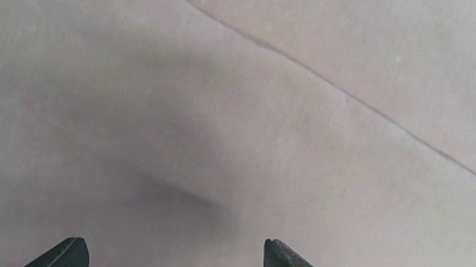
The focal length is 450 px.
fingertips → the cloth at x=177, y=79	6 centimetres
